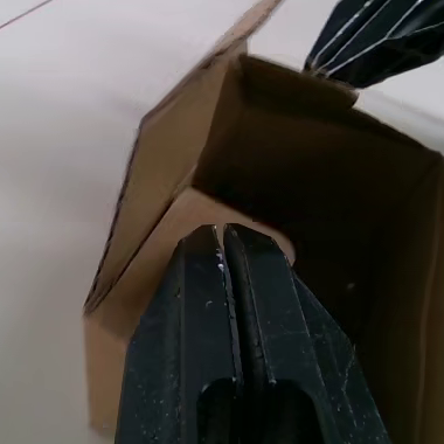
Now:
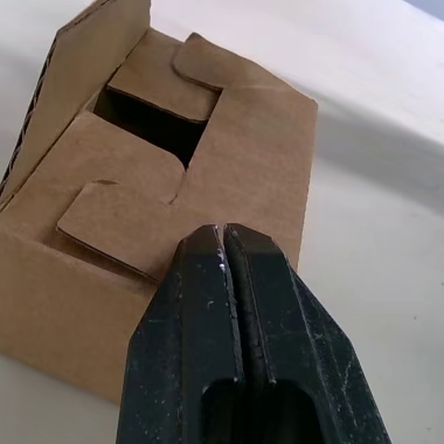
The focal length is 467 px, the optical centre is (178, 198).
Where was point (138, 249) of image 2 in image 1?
hidden
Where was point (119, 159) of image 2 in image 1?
hidden
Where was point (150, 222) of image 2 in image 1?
hidden
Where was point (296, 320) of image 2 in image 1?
on the gripper
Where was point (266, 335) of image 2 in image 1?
on the gripper
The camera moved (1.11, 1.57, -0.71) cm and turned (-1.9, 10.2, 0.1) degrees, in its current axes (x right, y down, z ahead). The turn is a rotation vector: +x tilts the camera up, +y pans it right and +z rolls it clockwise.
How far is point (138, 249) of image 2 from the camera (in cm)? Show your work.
In image 1: hidden, so can't triangulate
Estimated depth ≈ 9.5 cm
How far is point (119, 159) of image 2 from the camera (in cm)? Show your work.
In image 1: hidden, so can't triangulate
Estimated depth ≈ 11.5 cm
